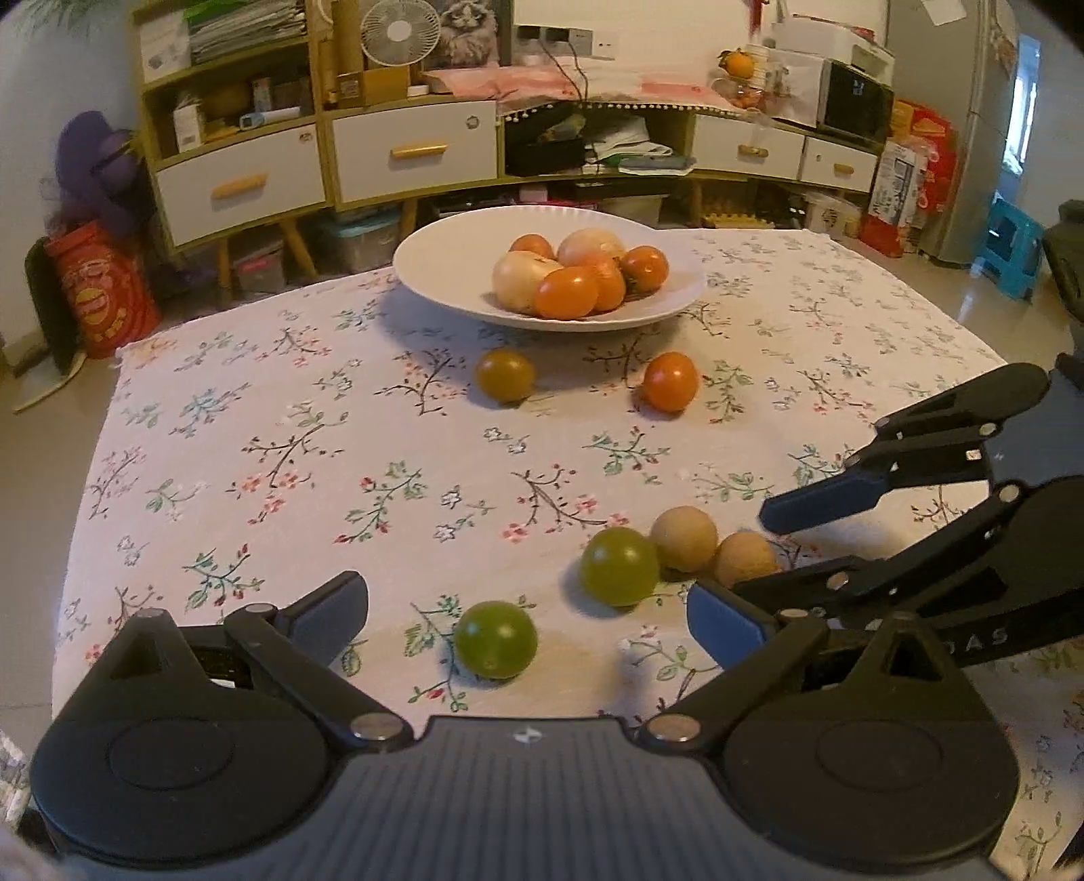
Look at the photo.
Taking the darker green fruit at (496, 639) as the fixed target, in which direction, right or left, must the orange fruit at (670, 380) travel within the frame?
Left
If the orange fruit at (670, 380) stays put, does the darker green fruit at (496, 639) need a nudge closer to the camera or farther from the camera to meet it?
Farther
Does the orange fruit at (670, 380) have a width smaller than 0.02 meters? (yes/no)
No
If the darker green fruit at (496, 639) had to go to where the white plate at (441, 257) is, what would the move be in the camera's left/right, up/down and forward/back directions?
Left 0.052 meters, up 0.205 meters, forward 0.184 meters
